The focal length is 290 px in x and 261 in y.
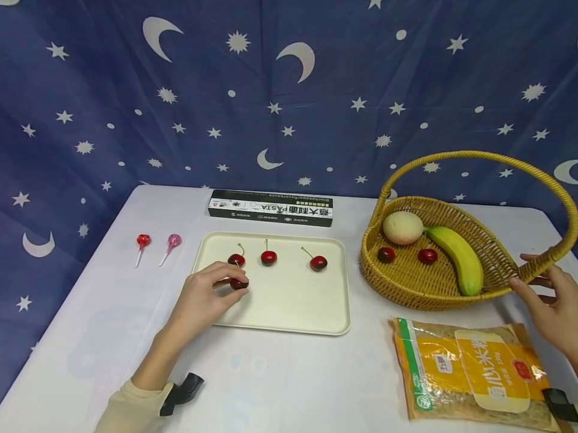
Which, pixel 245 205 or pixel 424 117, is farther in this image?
pixel 245 205

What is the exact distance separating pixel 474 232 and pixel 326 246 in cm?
29.1

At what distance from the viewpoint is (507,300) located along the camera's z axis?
559 mm

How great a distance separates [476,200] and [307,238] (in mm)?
450

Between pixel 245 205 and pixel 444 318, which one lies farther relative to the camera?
pixel 245 205

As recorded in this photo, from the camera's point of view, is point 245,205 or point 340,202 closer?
point 245,205

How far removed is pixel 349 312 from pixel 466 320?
207 mm

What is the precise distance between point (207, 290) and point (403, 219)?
0.410 meters

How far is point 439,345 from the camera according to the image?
0.468 metres

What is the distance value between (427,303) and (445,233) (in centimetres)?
18.8

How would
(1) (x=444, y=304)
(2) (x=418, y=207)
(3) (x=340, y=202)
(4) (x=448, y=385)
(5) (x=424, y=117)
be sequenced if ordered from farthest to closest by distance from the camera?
(3) (x=340, y=202), (2) (x=418, y=207), (5) (x=424, y=117), (1) (x=444, y=304), (4) (x=448, y=385)

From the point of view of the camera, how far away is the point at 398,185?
70.0cm

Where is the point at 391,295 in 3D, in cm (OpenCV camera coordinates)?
(18.3, 15.9, 53.4)

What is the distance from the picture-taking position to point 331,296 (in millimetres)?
543

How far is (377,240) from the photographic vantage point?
636mm

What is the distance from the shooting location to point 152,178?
70.4cm

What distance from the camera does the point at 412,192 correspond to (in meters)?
0.706

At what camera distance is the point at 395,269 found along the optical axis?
1.932ft

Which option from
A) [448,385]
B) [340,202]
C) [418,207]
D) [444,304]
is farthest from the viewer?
[340,202]

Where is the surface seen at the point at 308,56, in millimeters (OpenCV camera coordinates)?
(29, -277, 452)

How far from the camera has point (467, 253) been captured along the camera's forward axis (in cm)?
56.9

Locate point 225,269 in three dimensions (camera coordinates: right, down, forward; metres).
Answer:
(-0.100, 0.092, 0.448)

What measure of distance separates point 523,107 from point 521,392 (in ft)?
1.673
